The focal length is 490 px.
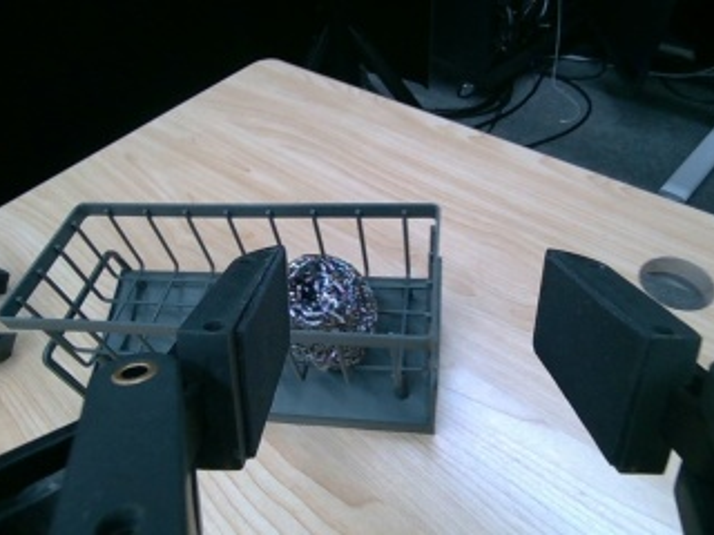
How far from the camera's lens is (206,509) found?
10.96 inches

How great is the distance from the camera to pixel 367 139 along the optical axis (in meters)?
0.498

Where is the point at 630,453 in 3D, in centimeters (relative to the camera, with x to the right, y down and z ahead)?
(4.3, 2.9, 7.4)

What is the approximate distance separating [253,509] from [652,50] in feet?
4.849

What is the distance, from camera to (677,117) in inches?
57.80

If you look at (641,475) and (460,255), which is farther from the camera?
(460,255)

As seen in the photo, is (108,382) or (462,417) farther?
(462,417)

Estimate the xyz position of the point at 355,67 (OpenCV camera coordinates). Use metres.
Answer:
(-0.002, -0.626, 1.517)

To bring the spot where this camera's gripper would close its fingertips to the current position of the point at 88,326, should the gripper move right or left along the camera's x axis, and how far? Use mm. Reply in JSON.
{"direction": "left", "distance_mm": 149}

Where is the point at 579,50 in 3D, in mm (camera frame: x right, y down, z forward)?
(827, -810, 1766)

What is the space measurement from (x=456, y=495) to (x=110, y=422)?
24.9 cm

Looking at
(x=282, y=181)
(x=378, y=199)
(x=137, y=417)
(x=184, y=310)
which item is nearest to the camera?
(x=137, y=417)

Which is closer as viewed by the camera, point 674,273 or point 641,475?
point 641,475

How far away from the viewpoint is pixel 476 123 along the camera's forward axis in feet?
5.114

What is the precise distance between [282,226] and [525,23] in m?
1.527

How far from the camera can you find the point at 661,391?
7.0 cm

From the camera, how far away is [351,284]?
0.829 ft

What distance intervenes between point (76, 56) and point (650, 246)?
37.91 inches

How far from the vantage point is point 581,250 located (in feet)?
1.204

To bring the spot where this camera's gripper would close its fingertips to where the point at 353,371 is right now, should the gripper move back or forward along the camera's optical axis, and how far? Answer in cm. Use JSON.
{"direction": "forward", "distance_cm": 19.0}

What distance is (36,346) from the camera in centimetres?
37.6

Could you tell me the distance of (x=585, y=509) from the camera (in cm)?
25.2

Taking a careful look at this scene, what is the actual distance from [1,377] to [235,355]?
382 millimetres

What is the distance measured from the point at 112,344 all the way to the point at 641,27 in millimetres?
1516

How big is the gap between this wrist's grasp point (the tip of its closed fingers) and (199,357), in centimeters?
5.5

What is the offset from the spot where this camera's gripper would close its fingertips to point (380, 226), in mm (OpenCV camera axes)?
(7, -42, 302)

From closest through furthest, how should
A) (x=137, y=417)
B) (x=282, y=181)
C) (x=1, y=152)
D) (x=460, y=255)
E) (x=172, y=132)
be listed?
1. (x=137, y=417)
2. (x=460, y=255)
3. (x=282, y=181)
4. (x=172, y=132)
5. (x=1, y=152)
